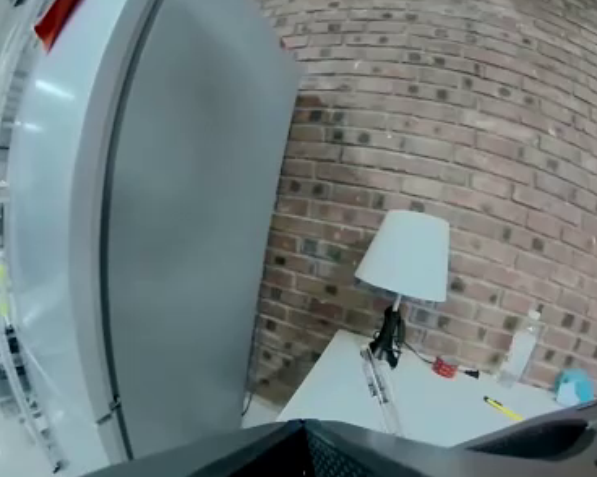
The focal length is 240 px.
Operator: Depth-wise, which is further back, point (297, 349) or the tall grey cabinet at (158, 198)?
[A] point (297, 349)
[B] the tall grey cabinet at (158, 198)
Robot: A
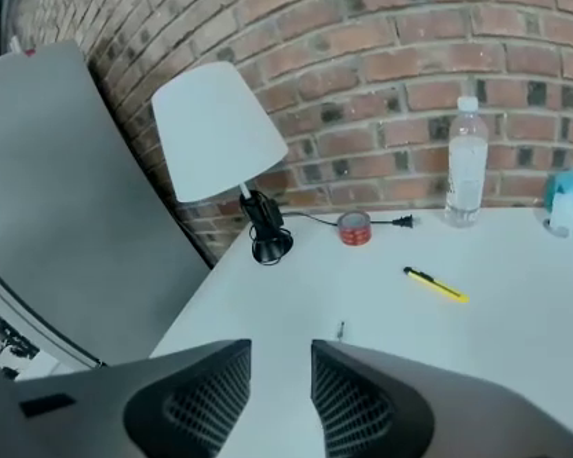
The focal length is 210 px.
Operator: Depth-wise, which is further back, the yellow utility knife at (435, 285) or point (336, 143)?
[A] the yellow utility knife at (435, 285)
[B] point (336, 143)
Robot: B
